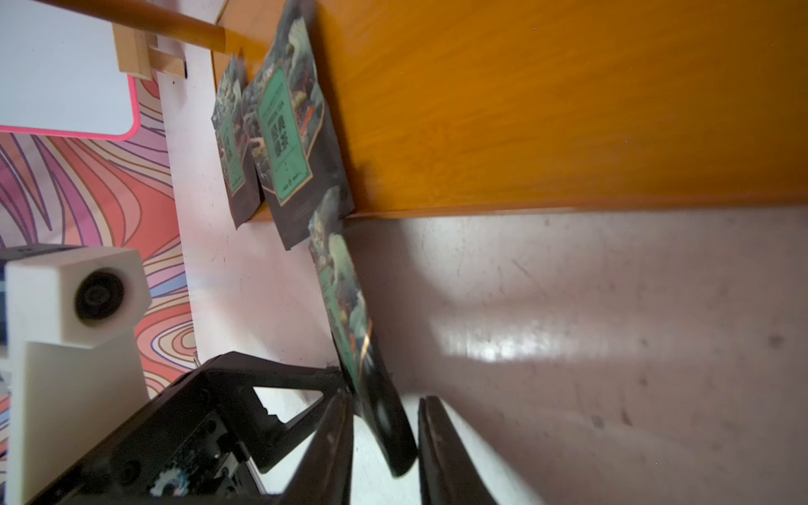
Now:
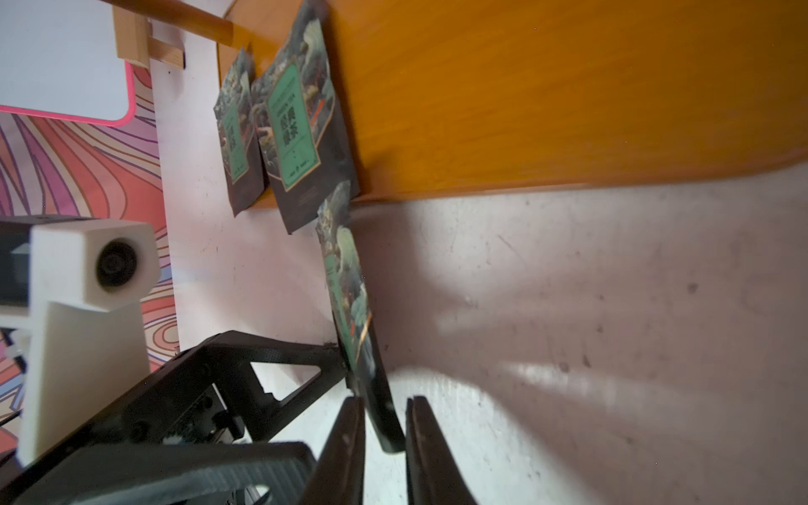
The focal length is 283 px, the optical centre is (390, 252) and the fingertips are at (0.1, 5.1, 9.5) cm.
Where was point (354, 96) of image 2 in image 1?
[345, 101]
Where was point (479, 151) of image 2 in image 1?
[485, 164]
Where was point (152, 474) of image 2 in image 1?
out of view
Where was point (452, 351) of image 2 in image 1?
[462, 386]
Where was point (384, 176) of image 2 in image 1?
[380, 191]
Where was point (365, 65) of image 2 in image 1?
[355, 66]
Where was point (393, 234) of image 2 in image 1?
[393, 253]
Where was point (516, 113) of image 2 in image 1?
[529, 118]
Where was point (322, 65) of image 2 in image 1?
[310, 68]
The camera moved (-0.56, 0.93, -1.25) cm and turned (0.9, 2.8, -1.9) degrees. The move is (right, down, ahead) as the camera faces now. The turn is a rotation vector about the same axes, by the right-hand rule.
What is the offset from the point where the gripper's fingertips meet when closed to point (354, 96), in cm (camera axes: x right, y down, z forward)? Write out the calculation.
Same point in image 1: (345, 101)
Lens distortion: small
Corrected for the turn = (345, 101) rotated by (-0.9, -2.8, 1.9) degrees = (336, 104)
Parallax in x = 336 − 354 = -18 px
Pixels from centre = 336 − 390 = -54 px
Depth = (focal length × move right − pixels from centre × move ahead) ÷ parallax = (283 × (-0.56) − (-54) × (-1.25)) ÷ (-18) = (-158.48 − 67.5) ÷ (-18) = -225.98 ÷ (-18) = 12.6 cm
Right of the camera ≈ -1.6 cm
Down from the camera ≈ -6.5 cm
From the fingertips = (right, down, depth) − fingertips = (-1.6, -6.5, 12.6) − (0.1, 5.1, 9.5) = (-1.7, -11.6, 3.1) cm
Between the fingers? no
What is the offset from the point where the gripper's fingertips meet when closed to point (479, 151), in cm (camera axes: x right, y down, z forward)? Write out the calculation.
Same point in image 1: (485, 164)
Lens distortion: small, but non-square pixels can throw off triangulation
Estimated depth ≈ 8.3 cm
Right of the camera ≈ 2.6 cm
Down from the camera ≈ -2.8 cm
From the fingertips = (right, down, depth) − fingertips = (2.6, -2.8, 8.3) − (0.1, 5.1, 9.5) = (2.5, -7.9, -1.2) cm
Between the fingers? no
